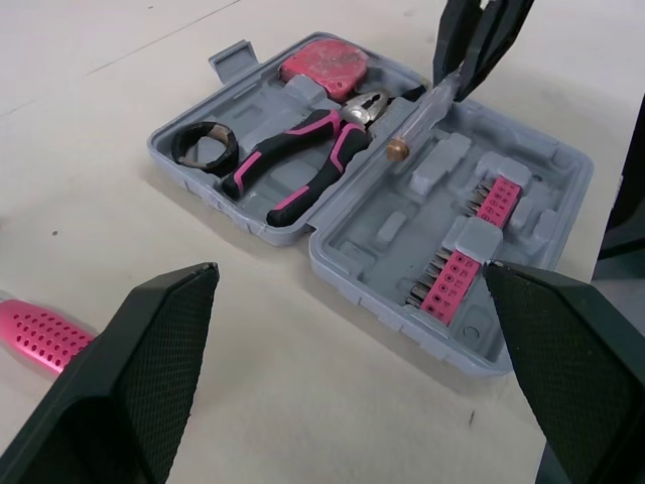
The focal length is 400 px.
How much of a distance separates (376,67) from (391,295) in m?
0.212

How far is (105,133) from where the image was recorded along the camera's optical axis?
28.1 centimetres

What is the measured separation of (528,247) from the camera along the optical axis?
236 millimetres

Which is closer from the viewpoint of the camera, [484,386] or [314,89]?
[484,386]

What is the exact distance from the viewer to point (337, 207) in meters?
0.235

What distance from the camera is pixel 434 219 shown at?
0.805ft

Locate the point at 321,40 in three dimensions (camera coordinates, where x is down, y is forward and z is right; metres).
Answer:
(-0.170, 0.333, 0.003)

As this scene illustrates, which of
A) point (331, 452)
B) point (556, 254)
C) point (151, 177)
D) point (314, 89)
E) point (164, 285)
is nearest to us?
point (164, 285)

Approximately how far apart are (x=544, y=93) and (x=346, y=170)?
0.227 m

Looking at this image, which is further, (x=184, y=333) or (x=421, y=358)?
(x=421, y=358)

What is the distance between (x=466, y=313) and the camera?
208 mm

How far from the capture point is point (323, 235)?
8.63 inches

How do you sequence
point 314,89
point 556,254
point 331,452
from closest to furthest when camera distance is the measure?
point 331,452 → point 556,254 → point 314,89

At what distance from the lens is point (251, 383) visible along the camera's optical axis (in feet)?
0.621

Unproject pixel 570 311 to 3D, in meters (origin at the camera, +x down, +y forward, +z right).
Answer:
(0.012, 0.068, 0.044)

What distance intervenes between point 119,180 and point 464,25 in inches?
9.08

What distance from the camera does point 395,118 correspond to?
11.48 inches

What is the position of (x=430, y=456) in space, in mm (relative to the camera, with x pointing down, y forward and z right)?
(96, 176, 50)

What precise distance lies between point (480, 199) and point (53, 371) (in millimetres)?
253

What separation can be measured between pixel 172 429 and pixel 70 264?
184 millimetres

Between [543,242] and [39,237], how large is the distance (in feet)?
0.970

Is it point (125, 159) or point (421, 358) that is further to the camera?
point (125, 159)

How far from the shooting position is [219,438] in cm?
17.5
